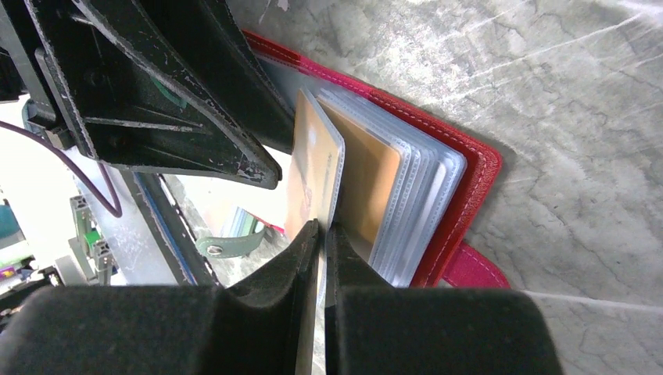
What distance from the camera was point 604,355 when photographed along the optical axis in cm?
11.0

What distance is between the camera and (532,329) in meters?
0.03

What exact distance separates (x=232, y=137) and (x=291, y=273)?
0.243ft

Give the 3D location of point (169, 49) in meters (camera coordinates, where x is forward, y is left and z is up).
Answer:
(0.125, 0.062, 0.050)

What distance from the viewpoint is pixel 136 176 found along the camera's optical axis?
0.41 metres

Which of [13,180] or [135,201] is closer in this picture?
[135,201]

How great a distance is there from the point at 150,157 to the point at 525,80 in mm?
153

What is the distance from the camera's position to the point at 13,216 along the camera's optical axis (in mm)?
2073

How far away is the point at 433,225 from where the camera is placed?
0.12 m

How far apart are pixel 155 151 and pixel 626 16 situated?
17.4 cm

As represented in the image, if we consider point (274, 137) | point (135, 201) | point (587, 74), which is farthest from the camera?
point (135, 201)

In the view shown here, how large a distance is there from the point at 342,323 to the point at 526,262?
0.11 meters

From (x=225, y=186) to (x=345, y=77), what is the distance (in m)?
0.12

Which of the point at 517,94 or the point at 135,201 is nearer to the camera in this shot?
the point at 517,94

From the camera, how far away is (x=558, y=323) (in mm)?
117

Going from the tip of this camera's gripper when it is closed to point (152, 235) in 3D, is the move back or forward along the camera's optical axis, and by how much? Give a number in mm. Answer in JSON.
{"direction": "forward", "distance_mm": 288}

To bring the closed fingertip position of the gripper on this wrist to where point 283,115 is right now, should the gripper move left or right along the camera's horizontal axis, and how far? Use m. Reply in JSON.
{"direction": "left", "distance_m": 0.020}

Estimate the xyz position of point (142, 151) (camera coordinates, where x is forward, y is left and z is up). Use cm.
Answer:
(15.5, 9.0, 1.6)

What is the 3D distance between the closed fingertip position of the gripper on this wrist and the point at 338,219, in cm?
0.7

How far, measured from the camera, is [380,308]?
3.2 cm

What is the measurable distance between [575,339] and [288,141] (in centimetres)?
14.0

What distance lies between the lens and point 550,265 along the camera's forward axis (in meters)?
0.11

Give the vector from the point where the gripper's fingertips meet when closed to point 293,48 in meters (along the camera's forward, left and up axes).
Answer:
(0.014, 0.016, 0.085)

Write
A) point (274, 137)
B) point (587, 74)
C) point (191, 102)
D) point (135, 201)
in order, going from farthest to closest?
1. point (135, 201)
2. point (274, 137)
3. point (191, 102)
4. point (587, 74)

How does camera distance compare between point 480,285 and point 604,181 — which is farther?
point 480,285

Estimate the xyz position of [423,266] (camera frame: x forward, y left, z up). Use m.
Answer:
(0.145, -0.037, -0.035)

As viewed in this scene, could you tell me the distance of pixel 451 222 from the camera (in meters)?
0.13
